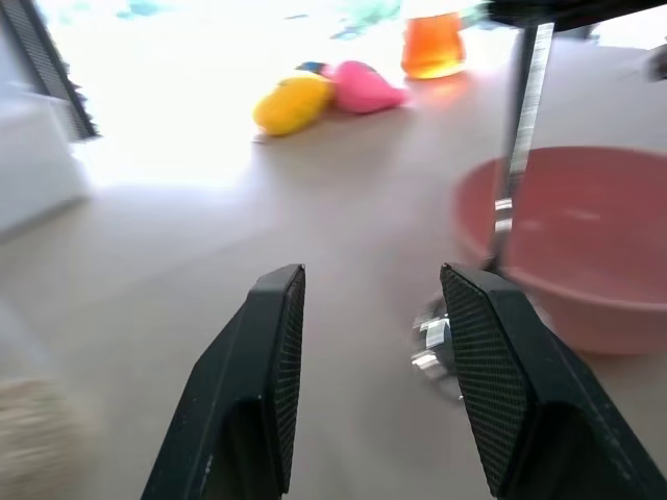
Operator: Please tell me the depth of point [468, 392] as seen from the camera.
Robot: 82 millimeters
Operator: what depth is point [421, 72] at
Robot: 557 millimeters
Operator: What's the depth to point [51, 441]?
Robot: 152 millimeters
